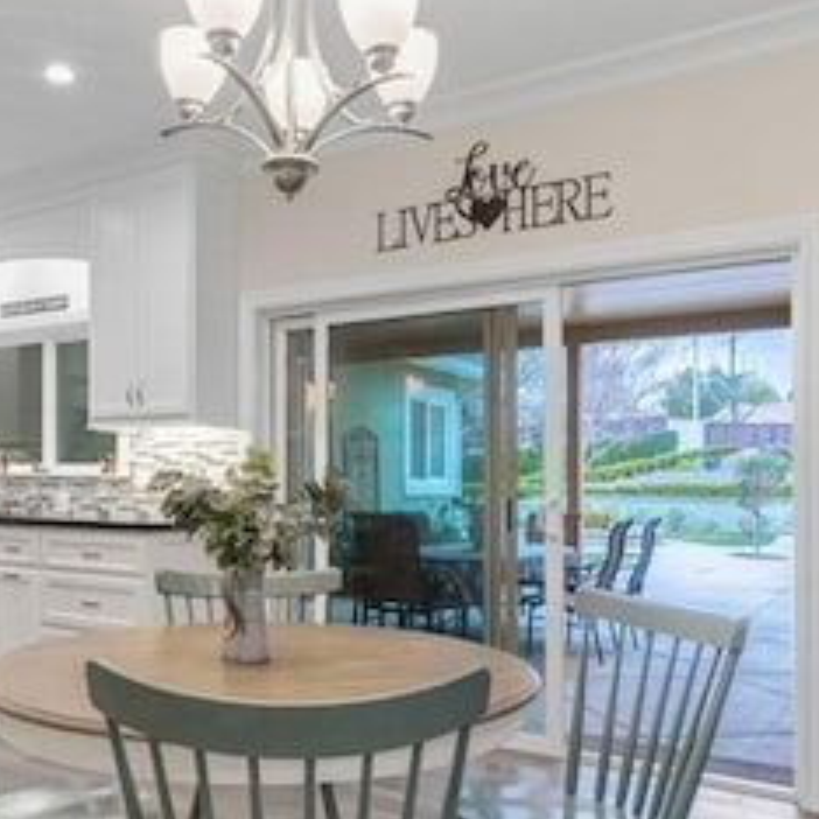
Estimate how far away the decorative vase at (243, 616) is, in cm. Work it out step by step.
Opposite edges: (246, 568), (245, 665)
Physical span ≈ 20.3 cm
Span in pixels = √((246 - 245)² + (665 - 568)²) = 97 px
Focal length ≈ 990 px
Distance = focal length × physical span / span in pixels = 990 × 20.3 / 97 = 207.2 cm
